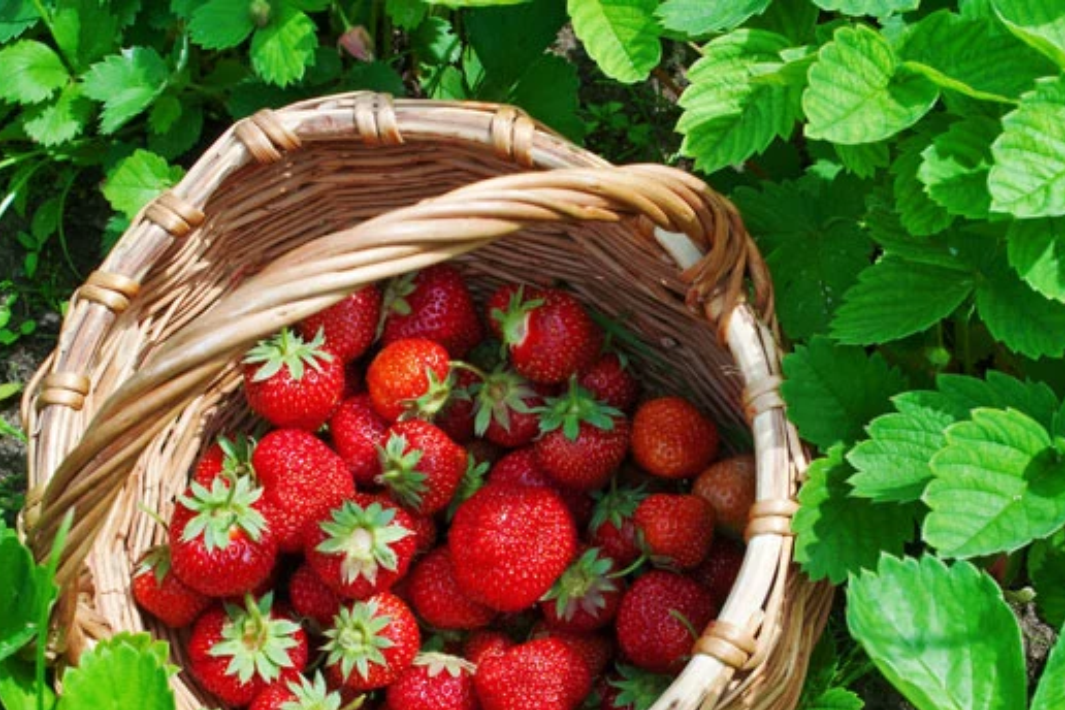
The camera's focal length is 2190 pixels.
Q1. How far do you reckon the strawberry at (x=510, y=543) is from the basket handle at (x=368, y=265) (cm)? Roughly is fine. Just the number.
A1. 11

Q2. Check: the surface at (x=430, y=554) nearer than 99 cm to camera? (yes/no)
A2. yes

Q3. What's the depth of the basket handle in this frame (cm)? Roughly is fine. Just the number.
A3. 55

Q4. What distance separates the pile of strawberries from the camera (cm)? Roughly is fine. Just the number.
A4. 64

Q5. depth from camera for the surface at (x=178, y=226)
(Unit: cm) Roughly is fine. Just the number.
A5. 62

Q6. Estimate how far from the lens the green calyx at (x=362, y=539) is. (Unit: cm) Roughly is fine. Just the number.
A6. 63

